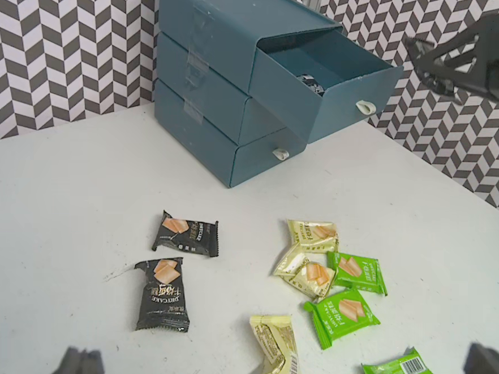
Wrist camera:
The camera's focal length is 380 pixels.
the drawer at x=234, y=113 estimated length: 20.5 centimeters.
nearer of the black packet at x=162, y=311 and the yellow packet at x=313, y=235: The black packet.
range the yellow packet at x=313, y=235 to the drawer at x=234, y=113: 19.3 centimeters.
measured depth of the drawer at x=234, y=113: 51.6 centimeters.
